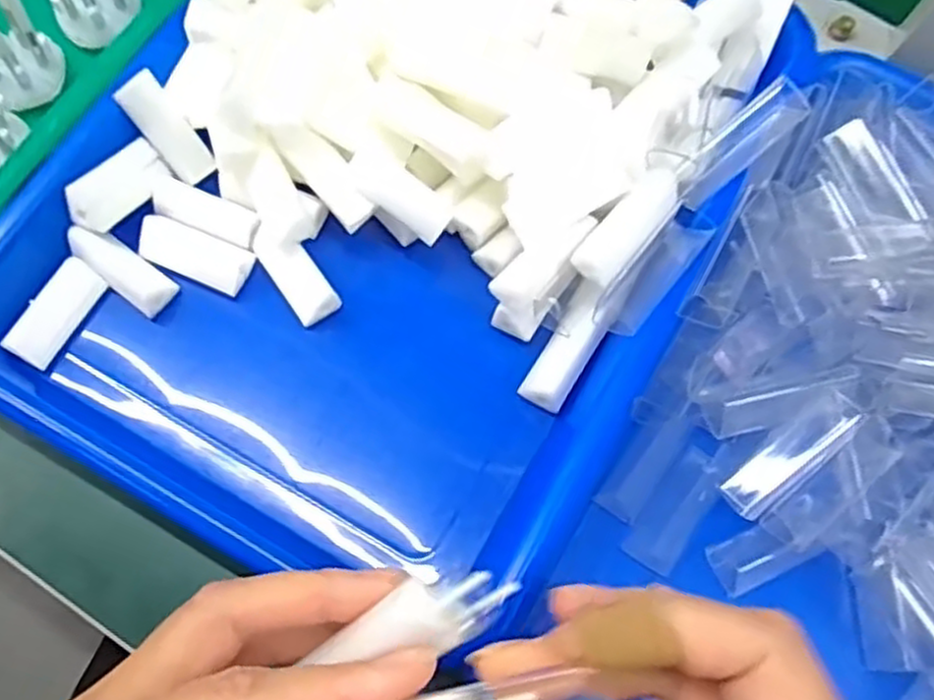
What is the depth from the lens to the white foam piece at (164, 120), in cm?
31.4
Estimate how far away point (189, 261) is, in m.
0.309
